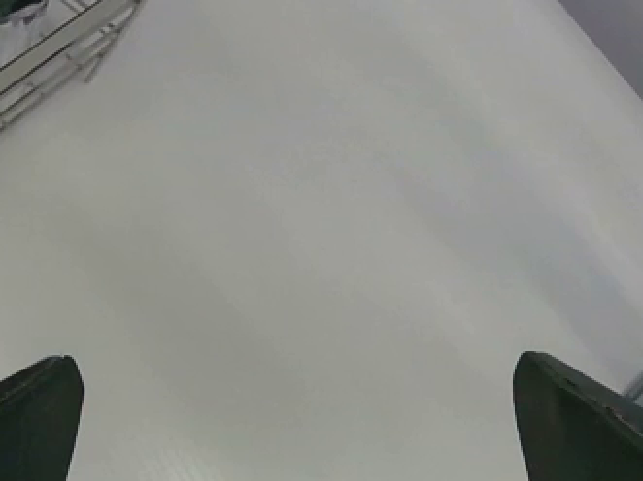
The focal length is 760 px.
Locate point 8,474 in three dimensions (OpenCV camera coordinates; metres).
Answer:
(-0.048, 0.036, 0.111)

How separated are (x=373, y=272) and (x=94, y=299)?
0.178 metres

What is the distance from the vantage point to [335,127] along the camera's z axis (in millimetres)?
532

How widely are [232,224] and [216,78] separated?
4.36 inches

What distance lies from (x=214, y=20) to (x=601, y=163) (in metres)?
0.342

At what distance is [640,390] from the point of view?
540 millimetres

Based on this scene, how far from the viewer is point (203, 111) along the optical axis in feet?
1.598

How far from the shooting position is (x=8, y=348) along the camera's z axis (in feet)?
1.184

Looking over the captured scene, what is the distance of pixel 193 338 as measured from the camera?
40.7 centimetres

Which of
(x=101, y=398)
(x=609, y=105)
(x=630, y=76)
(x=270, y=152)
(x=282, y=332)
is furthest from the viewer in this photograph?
(x=630, y=76)

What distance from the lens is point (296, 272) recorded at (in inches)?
18.02

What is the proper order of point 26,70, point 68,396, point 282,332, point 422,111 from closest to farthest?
point 68,396, point 26,70, point 282,332, point 422,111

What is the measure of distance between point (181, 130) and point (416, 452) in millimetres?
240

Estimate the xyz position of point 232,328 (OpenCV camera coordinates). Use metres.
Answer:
(-0.050, 0.049, 0.420)

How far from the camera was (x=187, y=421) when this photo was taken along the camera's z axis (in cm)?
38.3

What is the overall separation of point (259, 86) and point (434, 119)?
0.468 feet

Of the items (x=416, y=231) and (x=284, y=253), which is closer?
(x=284, y=253)

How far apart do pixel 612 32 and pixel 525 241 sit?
1.082 ft

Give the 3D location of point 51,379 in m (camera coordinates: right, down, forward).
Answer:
(-0.048, 0.025, 0.131)

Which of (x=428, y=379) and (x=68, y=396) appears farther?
(x=428, y=379)

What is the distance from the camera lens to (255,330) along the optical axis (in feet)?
1.400

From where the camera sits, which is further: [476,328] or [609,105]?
[609,105]

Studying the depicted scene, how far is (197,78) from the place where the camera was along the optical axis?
498 millimetres
